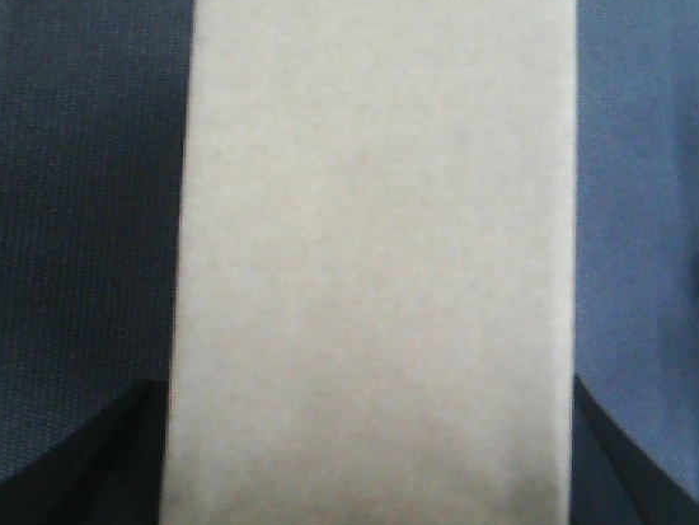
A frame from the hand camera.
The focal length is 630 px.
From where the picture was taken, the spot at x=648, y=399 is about 15 inches away.
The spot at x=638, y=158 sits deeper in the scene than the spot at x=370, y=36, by 12 inches.
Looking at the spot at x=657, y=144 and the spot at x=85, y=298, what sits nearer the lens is the spot at x=85, y=298.
